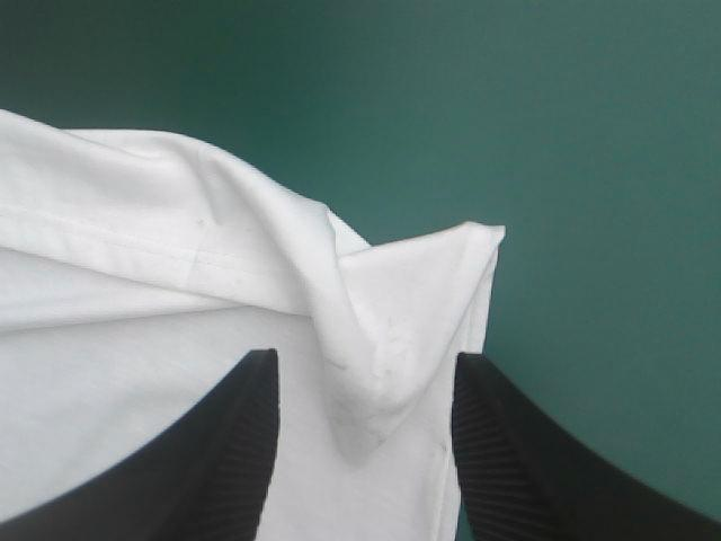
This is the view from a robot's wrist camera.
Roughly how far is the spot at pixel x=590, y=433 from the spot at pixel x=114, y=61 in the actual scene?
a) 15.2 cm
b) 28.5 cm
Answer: b
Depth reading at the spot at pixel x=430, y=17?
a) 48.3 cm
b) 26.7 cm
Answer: b
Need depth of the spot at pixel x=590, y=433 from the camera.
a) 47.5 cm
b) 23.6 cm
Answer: b
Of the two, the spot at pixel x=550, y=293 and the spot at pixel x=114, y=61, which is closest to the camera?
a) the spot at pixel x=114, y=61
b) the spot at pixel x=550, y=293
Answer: b
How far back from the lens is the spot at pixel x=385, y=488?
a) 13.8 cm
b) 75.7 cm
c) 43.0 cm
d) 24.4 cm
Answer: d
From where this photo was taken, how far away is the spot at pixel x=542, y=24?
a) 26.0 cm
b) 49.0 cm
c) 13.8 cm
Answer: a
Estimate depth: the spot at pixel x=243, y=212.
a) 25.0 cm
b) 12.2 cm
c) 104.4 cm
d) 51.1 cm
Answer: a
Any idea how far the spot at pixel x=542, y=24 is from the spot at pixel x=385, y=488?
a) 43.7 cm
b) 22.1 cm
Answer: b
